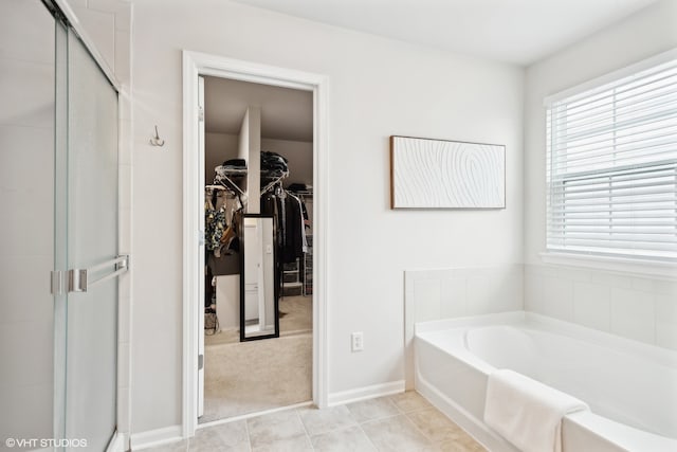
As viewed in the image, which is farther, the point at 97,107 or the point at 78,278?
the point at 97,107

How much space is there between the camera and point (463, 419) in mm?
1877

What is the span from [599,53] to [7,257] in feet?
10.6

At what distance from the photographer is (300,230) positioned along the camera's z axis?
4.20 metres

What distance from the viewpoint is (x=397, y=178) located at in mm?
2273

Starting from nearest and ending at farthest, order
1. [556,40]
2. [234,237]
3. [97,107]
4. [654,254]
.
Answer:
[97,107] → [654,254] → [556,40] → [234,237]

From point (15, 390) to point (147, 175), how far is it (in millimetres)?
1035

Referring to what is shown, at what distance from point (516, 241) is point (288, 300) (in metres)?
2.99

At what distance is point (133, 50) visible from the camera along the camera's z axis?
1.75m

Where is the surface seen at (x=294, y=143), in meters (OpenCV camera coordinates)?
(-0.65, -1.21, 5.04)

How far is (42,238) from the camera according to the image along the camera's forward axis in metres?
1.13

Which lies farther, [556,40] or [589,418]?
[556,40]

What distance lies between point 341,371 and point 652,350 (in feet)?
5.88

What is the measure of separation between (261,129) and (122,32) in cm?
273

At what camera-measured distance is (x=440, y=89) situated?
2438 mm

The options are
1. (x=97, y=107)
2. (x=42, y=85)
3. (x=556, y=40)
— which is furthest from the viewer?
(x=556, y=40)

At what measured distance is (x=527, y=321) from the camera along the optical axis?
8.87ft

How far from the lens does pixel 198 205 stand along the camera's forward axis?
1893mm

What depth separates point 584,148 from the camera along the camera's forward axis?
7.66 ft

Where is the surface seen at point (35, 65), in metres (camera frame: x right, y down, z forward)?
(-1.00, -0.53, 1.13)

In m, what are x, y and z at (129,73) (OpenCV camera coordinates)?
(-1.06, -0.77, 1.73)

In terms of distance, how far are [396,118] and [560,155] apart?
126cm

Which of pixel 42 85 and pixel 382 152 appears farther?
pixel 382 152
